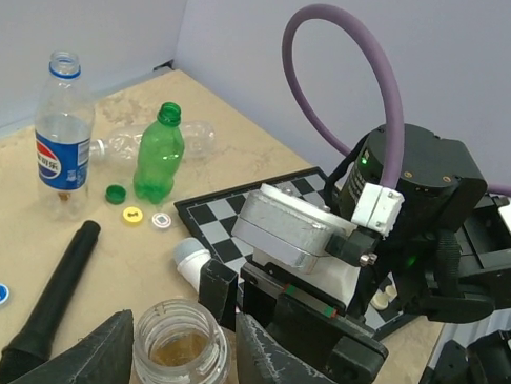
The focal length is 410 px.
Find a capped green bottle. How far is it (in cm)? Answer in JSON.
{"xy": [158, 154], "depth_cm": 55.3}
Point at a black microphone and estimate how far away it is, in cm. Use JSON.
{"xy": [53, 301], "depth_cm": 46.1}
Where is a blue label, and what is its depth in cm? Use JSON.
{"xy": [63, 162], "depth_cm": 48.2}
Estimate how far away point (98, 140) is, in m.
0.621
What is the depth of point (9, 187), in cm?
57.8
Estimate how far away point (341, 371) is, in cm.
20.1
